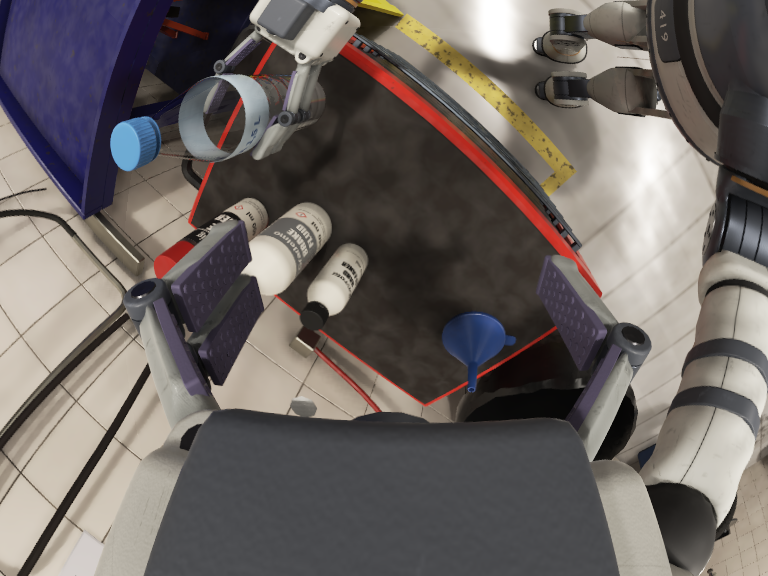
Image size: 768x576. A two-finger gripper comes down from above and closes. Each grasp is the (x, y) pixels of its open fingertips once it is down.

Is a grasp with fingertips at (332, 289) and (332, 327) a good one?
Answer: Yes

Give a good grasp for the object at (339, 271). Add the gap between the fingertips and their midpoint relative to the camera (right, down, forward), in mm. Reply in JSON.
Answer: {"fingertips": [[305, 291], [339, 314]], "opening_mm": 55, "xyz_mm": [-80, 20, 429]}

